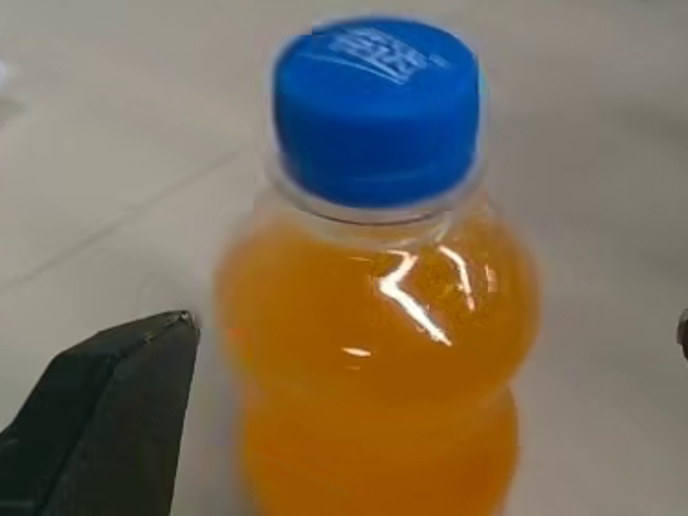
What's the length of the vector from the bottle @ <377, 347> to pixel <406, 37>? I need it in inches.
1.7in
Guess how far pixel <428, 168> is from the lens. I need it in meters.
0.095m
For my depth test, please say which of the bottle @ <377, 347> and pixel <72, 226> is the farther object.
pixel <72, 226>
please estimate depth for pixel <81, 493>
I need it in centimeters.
6.4cm
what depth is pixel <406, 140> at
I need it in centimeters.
9.1cm
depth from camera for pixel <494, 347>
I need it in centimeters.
11.3cm
